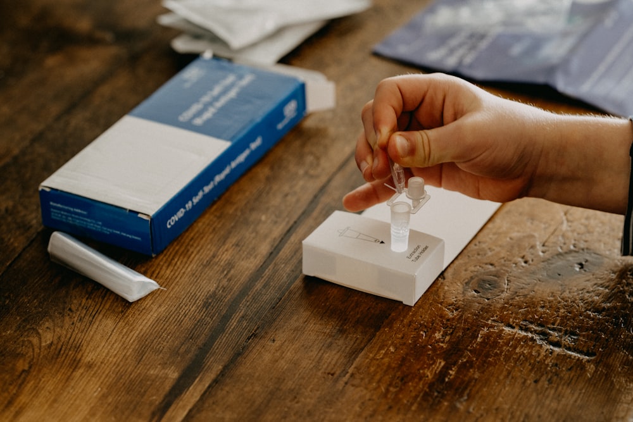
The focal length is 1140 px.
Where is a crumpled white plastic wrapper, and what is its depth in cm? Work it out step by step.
Pixel: (241, 55)
Edges: (159, 22), (319, 28)
Apparent size = sqrt((319 - 159)**2 + (28 - 22)**2) = 160 px
Physical size ~ 11.5 cm
Depth = focal length * physical size / apparent size = 1140 * 11.5 / 160 = 81.9 cm
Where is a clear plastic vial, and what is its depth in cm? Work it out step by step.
Pixel: (400, 226)
Edges: (399, 251), (401, 202)
Apparent size = sqrt((401 - 399)**2 + (251 - 202)**2) = 49 px
Physical size ~ 2.5 cm
Depth = focal length * physical size / apparent size = 1140 * 2.5 / 49 = 58.2 cm
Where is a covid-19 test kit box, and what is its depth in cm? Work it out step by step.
Pixel: (173, 155)
Edges: (57, 229), (295, 77)
Apparent size = sqrt((295 - 57)**2 + (229 - 77)**2) = 282 px
Physical size ~ 16.1 cm
Depth = focal length * physical size / apparent size = 1140 * 16.1 / 282 = 65.1 cm
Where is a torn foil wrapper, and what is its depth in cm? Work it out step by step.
Pixel: (99, 267)
Edges: (49, 242), (150, 292)
Apparent size = sqrt((150 - 49)**2 + (292 - 242)**2) = 113 px
Physical size ~ 5.9 cm
Depth = focal length * physical size / apparent size = 1140 * 5.9 / 113 = 59.5 cm
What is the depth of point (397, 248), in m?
0.571
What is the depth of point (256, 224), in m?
0.631
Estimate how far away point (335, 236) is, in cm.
58.4
